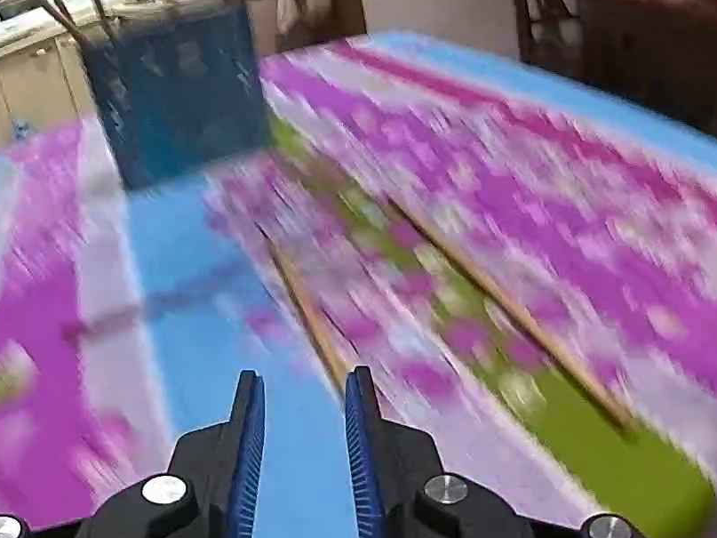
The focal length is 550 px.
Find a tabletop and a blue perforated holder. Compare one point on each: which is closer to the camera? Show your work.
Tabletop: pixel (613, 204), depth ≈ 32.4 cm
Blue perforated holder: pixel (178, 99), depth ≈ 45.0 cm
Comparison: 32.4 < 45.0
Answer: tabletop
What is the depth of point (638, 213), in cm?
31.0
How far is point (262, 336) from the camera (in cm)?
28.4
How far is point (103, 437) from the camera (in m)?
0.24
